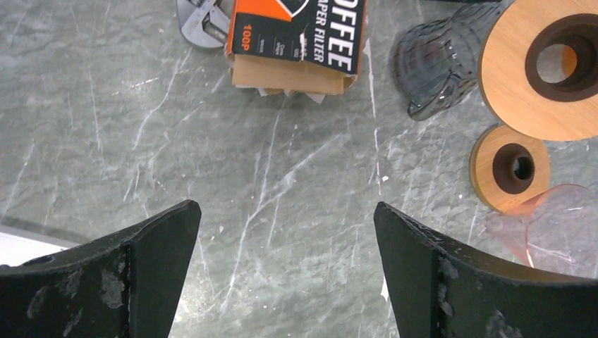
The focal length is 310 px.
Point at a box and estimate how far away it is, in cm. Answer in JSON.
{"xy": [293, 46], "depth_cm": 30.1}
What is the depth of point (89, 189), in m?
0.314
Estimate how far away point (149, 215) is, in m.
0.325
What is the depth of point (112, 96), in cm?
32.1
